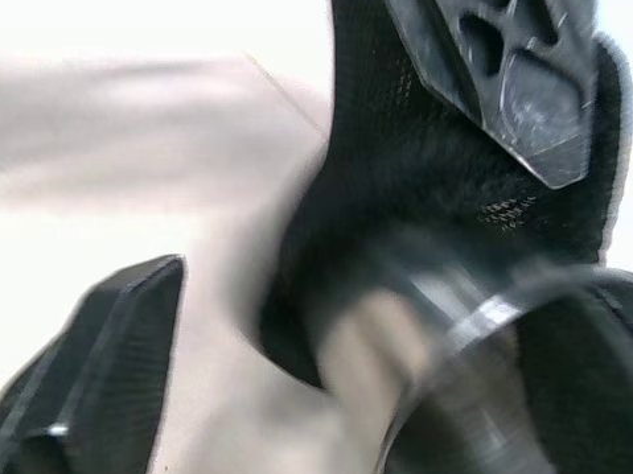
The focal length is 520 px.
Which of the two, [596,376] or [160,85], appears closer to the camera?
[596,376]

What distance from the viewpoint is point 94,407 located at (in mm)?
61

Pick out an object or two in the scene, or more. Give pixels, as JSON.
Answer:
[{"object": "metal cup", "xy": [467, 403]}]

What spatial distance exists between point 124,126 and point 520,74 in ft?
0.619

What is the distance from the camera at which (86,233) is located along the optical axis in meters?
0.178

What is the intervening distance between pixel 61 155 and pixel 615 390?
197mm

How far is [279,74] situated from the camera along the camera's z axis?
1.059 ft

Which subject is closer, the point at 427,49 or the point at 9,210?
the point at 427,49

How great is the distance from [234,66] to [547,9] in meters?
0.253

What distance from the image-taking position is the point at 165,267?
0.089 meters

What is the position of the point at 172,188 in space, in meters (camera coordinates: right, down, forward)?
(-0.060, -0.020, 0.212)

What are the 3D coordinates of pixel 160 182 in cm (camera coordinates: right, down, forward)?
(-6.4, -2.2, 21.1)

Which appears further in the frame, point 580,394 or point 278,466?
point 278,466

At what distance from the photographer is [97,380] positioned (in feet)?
0.203

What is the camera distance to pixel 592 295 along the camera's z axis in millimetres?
74

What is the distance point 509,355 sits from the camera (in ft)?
0.284

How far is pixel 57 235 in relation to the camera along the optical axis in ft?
0.566

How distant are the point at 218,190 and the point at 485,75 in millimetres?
159
